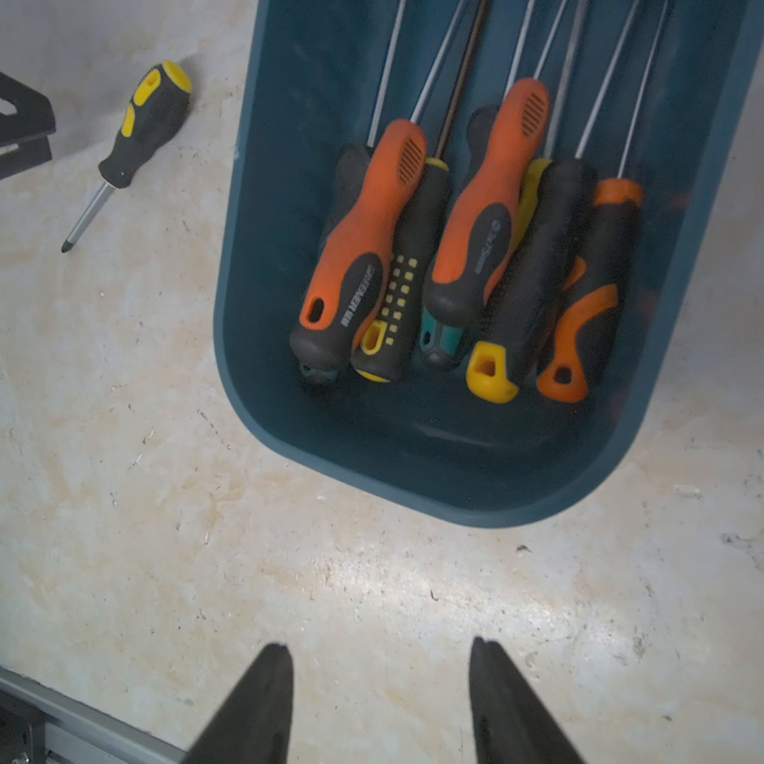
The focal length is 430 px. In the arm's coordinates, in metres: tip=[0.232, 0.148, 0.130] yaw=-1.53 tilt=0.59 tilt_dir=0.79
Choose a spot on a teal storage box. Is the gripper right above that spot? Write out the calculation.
Teal storage box: at (440, 477)
Where the gripper would land: (490, 506)
Error right in the picture ≈ -0.011 m
Error up in the picture ≈ 0.019 m
Picture right, in the arm's axes = (cos(yaw), sin(yaw)) = (cos(-1.53), sin(-1.53)) = (0.041, -0.999)
Picture up, in the arm's axes = (-sin(yaw), cos(yaw)) = (0.999, 0.041)
Move = error right × picture right + error up × picture up = -0.011 × (0.041, -0.999) + 0.019 × (0.999, 0.041) = (0.019, 0.012) m
Goal = tip + move = (0.232, 0.148) + (0.019, 0.012) = (0.251, 0.160) m
Length of the move = √(0.019² + 0.012²) = 0.022 m
Lined up (within 0.02 m)? 0.022 ≥ 0.02, so no
